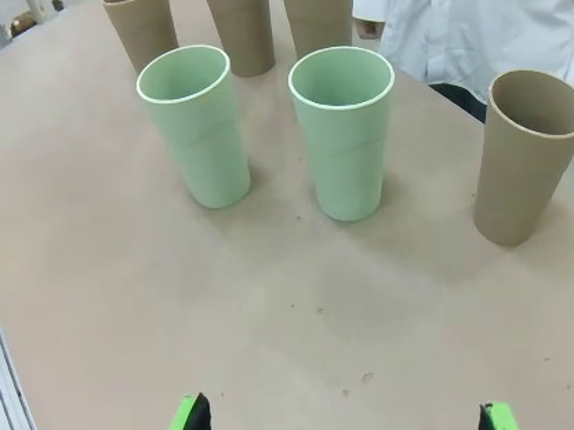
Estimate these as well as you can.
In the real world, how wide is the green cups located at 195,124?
7.3 centimeters, roughly.
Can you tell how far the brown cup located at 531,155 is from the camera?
35.6 centimeters from the camera.
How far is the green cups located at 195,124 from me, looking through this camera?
42.8 centimeters.
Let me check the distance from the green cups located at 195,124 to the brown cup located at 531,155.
Close to 28.9 centimeters.
